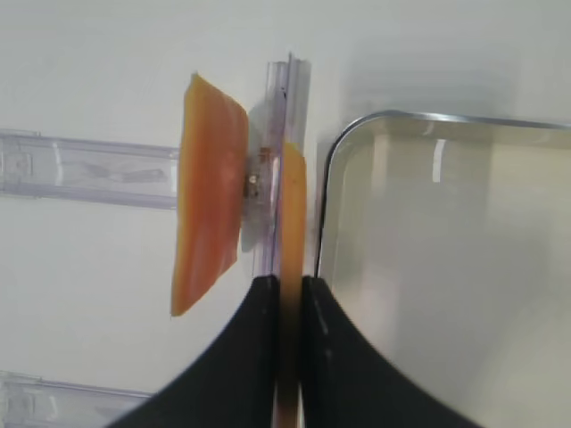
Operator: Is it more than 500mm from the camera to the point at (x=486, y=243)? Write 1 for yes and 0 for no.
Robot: 0
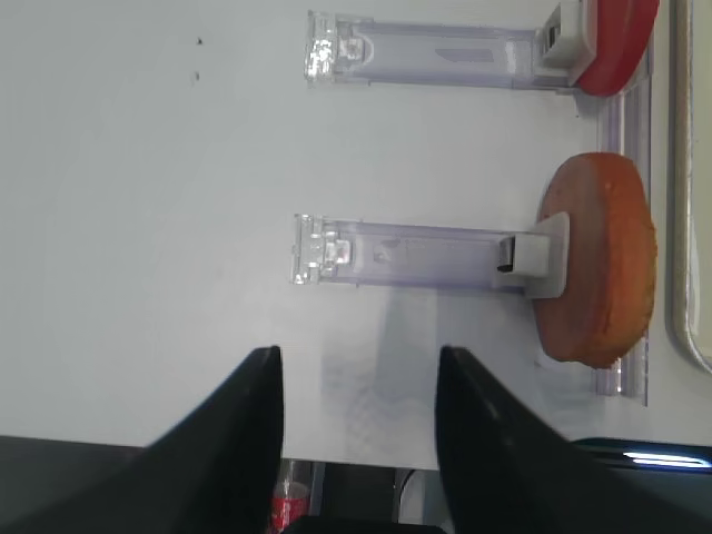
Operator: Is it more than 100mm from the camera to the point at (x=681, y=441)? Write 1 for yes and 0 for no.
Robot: 1
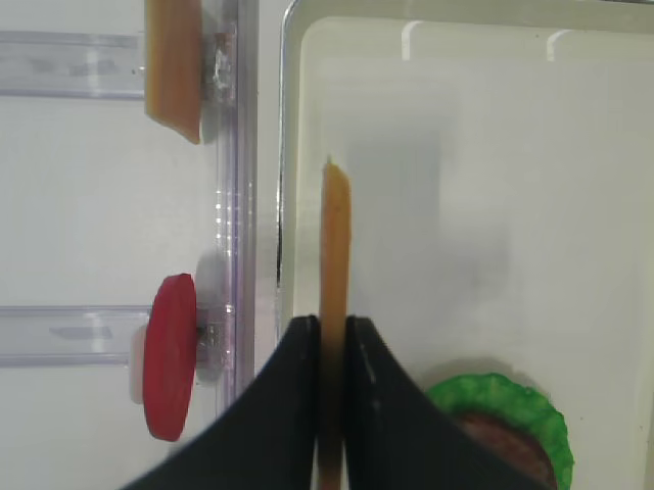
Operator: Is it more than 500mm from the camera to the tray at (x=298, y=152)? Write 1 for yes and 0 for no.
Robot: 0
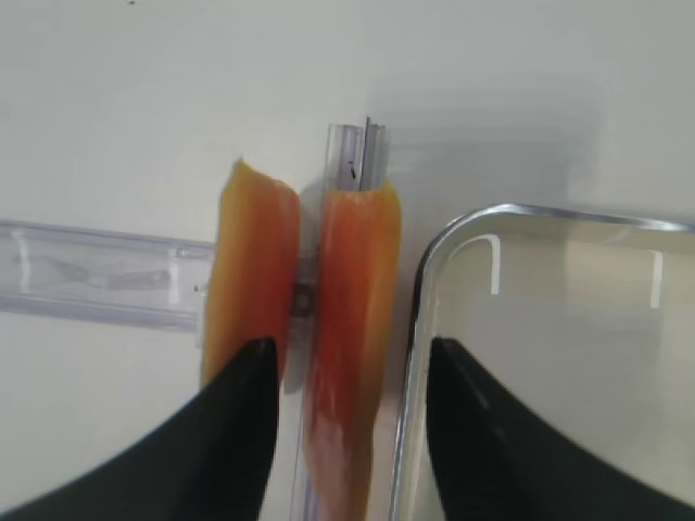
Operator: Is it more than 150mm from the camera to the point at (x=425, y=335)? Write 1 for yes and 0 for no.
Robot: 1
